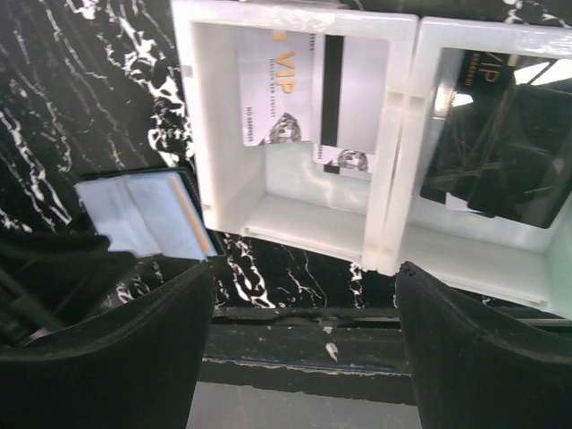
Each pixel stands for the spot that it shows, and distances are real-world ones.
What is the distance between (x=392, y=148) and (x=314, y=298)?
0.234 metres

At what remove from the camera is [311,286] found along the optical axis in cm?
38.2

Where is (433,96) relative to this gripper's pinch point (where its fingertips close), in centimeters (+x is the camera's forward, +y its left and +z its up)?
(2.5, -6.1, 7.5)

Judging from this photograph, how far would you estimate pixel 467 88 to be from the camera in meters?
0.221

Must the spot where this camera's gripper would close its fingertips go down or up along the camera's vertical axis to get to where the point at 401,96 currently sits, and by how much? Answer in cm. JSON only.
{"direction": "up", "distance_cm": 7.5}

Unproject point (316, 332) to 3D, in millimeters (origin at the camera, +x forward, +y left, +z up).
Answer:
(422, -34, -130)

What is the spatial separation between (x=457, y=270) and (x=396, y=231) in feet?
0.259

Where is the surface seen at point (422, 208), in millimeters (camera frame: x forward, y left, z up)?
(279, -100, 4)

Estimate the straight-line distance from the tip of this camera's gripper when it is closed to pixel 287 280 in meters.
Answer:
0.244

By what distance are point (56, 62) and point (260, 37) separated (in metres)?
0.217

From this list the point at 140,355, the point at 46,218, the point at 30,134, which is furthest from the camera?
the point at 46,218

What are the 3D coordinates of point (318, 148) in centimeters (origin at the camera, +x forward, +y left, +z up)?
(28.6, -2.4, 4.8)

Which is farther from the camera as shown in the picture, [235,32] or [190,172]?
[190,172]

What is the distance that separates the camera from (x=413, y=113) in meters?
0.175

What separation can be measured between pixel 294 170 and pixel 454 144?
0.122 metres

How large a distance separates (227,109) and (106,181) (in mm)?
213

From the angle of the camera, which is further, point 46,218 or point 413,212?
point 46,218

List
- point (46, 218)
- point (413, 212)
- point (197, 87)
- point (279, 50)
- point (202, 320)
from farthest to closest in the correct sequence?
point (46, 218)
point (413, 212)
point (279, 50)
point (197, 87)
point (202, 320)

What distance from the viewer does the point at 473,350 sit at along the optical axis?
0.077 meters

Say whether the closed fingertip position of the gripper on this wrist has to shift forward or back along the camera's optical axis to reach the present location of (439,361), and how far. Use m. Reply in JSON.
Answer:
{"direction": "back", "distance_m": 0.052}

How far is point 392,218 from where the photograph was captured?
21.0cm

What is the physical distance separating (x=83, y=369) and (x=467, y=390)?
7.4 centimetres

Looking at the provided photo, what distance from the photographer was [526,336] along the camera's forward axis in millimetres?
75

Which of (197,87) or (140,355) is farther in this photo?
(197,87)

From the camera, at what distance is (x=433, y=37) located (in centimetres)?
15.5

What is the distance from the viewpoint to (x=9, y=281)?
268 mm

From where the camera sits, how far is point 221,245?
0.398 metres
